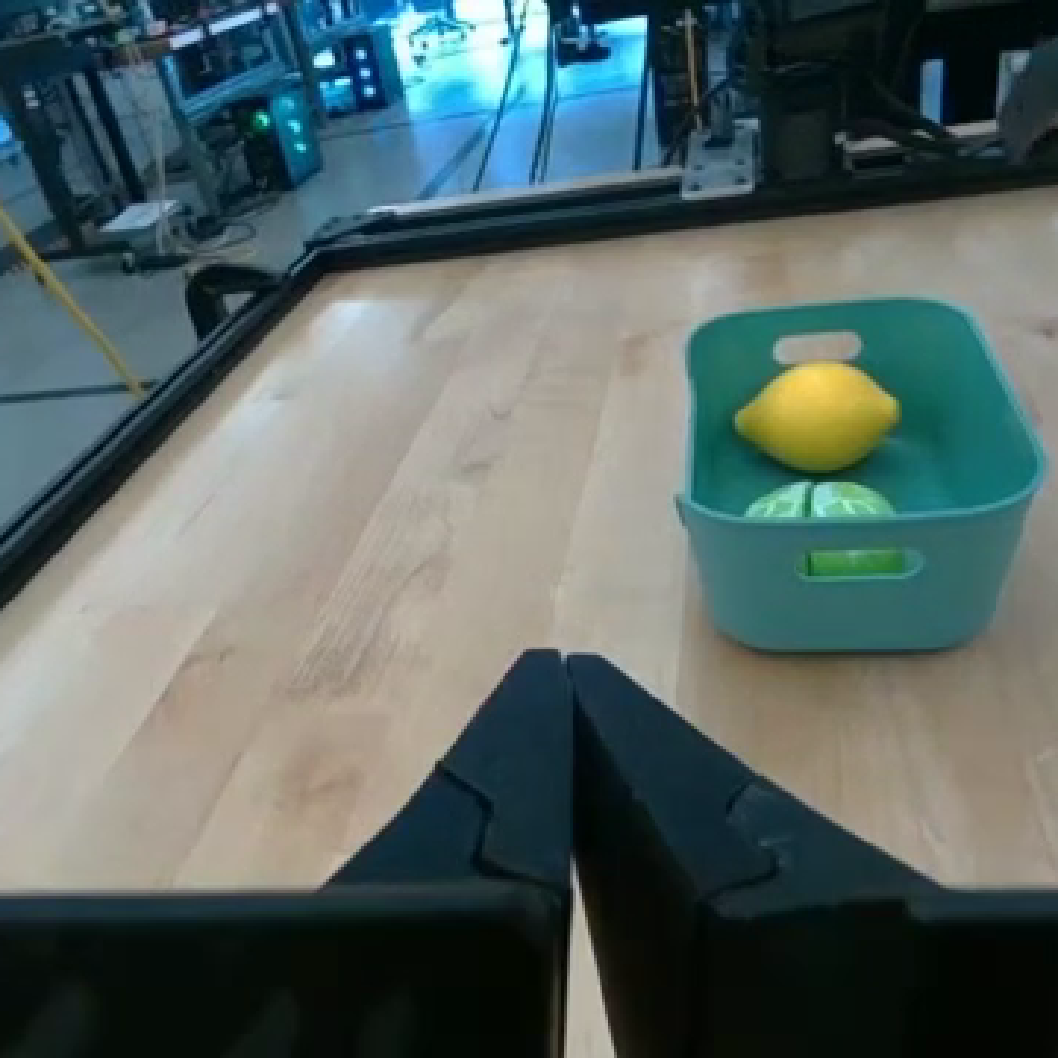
- Looking at the picture, what's the actual width of the lemon at (821, 412) in mm? A rough figure will do. Leave out the unit.
= 43
- Tell me how far it is between the teal tupperware at (959, 465) and the lemon at (821, 412). (in mm) A rough figure will do. Leave out the unit.
= 52
